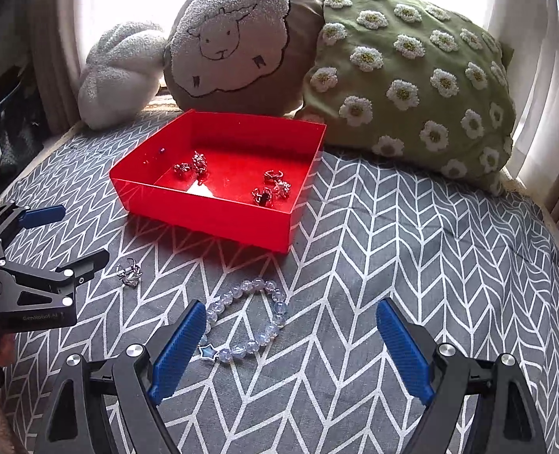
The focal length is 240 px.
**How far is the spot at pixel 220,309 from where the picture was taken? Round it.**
~0.17 metres.

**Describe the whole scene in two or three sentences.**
A red open box holding small shiny metallic trinkets sits on a gray fabric with a white zigzag pattern, with a beaded bracelet and another small metallic trinket lying in front of it. Behind the box are cushions, including a green one with white flowers and a brown one with a fluffy sheep design. Black gripper jaws with blue pads reach in from the edges of the view.

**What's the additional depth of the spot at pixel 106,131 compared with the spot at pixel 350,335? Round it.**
~0.28 metres.

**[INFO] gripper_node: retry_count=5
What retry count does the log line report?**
The log line reports a retry count of 5.

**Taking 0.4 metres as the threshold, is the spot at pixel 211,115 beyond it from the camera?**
No.

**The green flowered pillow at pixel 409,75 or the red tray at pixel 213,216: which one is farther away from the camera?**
The green flowered pillow.

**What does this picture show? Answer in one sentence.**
The picture shows black grippers with blue pads over a patterned gray cloth, where a beaded bracelet and a red box of small metallic trinkets lie in front of some cushions.

